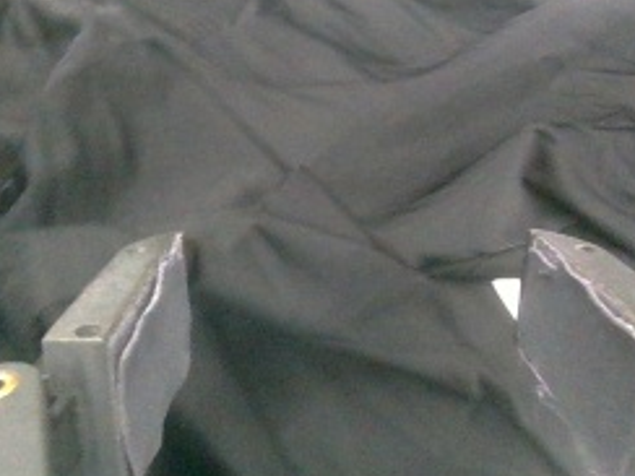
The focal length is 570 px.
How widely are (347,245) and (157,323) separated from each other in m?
0.092

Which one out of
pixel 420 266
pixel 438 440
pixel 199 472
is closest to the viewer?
pixel 199 472

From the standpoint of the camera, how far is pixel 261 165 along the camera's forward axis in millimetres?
177

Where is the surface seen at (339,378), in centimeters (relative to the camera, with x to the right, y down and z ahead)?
(0.5, 3.5, 14.2)

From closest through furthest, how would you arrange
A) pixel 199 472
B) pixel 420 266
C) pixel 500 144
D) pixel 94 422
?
pixel 94 422, pixel 199 472, pixel 420 266, pixel 500 144

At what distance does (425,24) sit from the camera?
0.776 feet

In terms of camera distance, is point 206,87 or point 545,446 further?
point 206,87

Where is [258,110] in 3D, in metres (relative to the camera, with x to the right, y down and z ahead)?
(-0.020, -0.042, 0.188)

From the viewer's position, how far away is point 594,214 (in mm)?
200

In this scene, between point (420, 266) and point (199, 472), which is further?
point (420, 266)

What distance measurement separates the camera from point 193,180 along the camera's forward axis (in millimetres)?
169

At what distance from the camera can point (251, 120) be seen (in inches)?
7.26

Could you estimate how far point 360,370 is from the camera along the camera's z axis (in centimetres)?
14.5

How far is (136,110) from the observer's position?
176mm

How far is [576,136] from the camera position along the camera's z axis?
0.221 m

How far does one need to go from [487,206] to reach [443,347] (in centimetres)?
5.5

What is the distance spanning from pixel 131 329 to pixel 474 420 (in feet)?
0.351

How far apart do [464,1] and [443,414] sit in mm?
186

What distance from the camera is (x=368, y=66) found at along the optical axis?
0.705 feet

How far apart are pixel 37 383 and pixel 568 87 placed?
0.763 ft

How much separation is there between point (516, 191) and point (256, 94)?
0.313 ft

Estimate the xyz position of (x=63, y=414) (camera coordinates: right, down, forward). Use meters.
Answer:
(-0.029, 0.020, 0.063)

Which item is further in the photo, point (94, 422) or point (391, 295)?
point (391, 295)
